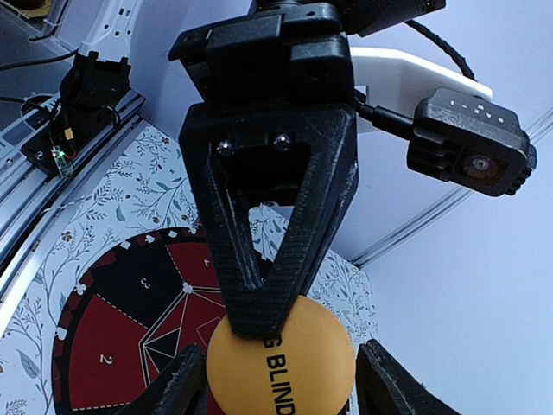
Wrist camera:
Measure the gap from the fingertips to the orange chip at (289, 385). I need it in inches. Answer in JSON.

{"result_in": 0.7}

